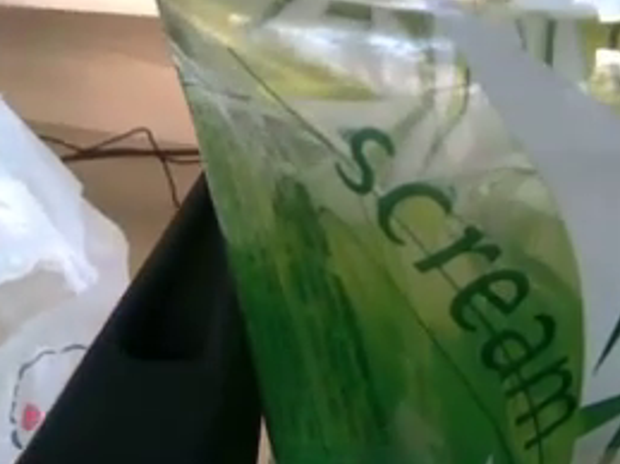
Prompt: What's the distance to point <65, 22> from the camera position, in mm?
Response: About 697 mm.

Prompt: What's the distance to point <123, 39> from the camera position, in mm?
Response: About 668 mm.

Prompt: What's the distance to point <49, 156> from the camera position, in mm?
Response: About 339 mm.

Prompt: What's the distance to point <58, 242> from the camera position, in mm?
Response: About 310 mm.

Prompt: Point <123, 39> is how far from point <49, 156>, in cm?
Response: They're about 35.8 cm apart.

